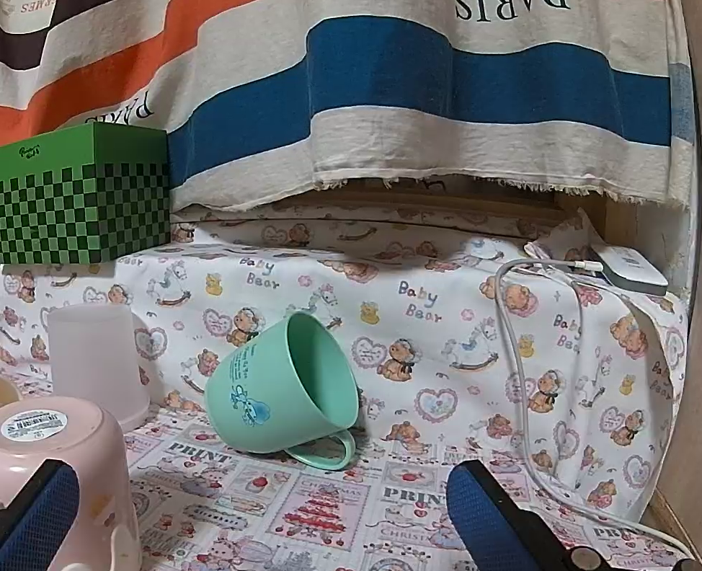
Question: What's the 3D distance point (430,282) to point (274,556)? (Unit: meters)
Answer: about 0.218 meters

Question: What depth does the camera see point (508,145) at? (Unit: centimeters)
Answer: about 33.8 centimeters

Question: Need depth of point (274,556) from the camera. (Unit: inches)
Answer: about 8.3 inches

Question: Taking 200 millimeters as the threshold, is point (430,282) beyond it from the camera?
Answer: yes

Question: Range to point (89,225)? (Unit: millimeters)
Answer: about 337 millimeters

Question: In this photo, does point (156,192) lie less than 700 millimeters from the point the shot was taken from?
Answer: yes

